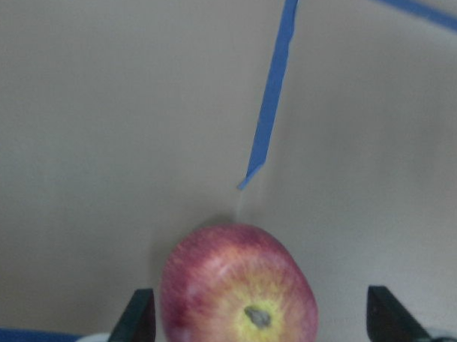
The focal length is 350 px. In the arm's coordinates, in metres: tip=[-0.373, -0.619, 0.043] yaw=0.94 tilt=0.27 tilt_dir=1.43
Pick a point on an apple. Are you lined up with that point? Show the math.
Apple: pixel (237, 289)
Going straight down, the gripper lands at: (258, 295)
Error right in the picture ≈ -0.012 m
Error up in the picture ≈ 0.008 m
Picture right, in the arm's axes = (cos(yaw), sin(yaw)) = (cos(0.94), sin(0.94)) = (0.590, 0.808)
Picture up, in the arm's axes = (-sin(yaw), cos(yaw)) = (-0.808, 0.590)
Move = error right · picture right + error up · picture up = -0.012 · (0.590, 0.808) + 0.008 · (-0.808, 0.590) = (-0.014, -0.005) m
Goal = tip + move = (-0.373, -0.619) + (-0.014, -0.005) = (-0.387, -0.624) m
Distance to move = √((-0.014)² + (-0.005)²) = 0.015 m
Lined up (within 0.02 m)? 0.015 < 0.02, so yes
